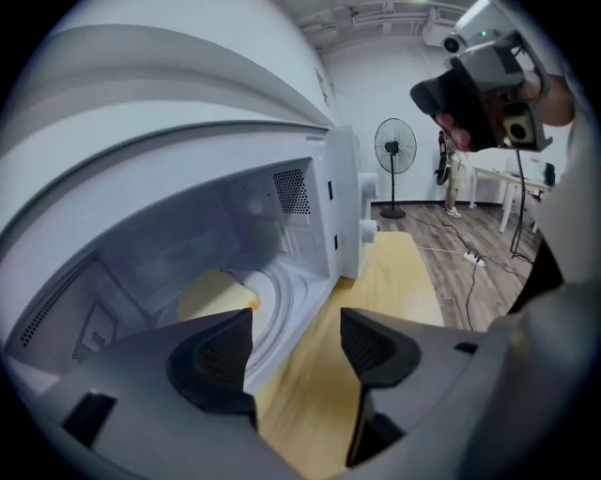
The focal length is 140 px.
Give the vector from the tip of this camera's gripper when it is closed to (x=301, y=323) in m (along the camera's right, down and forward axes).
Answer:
(-0.006, 0.057, 0.058)

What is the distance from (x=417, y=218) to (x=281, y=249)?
2535 millimetres

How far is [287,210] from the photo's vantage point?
0.194m

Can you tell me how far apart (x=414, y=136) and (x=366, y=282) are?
264.3 cm

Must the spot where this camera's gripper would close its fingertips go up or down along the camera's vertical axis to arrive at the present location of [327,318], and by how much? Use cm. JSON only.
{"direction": "down", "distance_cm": 7.5}

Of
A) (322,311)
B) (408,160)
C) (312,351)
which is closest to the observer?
(312,351)

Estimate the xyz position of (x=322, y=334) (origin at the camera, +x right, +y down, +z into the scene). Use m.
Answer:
(0.033, 0.143, 0.188)

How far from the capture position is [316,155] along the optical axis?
0.140m

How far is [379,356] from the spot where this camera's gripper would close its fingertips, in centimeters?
6.7

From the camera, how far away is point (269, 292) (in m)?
0.204

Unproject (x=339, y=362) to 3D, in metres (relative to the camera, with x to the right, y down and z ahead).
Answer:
(0.051, 0.163, 0.148)

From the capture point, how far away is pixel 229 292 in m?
0.192

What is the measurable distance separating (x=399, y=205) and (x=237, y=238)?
299.8 cm

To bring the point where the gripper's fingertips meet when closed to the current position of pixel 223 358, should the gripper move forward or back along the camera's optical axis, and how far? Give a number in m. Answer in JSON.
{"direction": "back", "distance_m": 0.058}

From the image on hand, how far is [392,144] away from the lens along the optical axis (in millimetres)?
1666

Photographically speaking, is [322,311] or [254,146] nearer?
[254,146]

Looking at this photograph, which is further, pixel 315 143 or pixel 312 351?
pixel 312 351

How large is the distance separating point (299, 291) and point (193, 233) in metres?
0.256

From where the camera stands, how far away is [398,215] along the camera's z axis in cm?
206.6

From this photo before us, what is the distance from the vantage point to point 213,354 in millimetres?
46

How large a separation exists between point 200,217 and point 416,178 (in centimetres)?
315.0

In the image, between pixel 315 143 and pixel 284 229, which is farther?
pixel 284 229

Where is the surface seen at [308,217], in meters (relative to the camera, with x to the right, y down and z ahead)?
(0.010, -0.028, 0.178)

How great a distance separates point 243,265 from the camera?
28.8 centimetres

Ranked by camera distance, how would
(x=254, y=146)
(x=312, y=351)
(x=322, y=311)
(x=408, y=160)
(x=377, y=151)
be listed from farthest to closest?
(x=377, y=151)
(x=408, y=160)
(x=322, y=311)
(x=312, y=351)
(x=254, y=146)

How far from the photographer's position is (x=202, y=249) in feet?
0.941

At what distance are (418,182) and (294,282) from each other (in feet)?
10.167
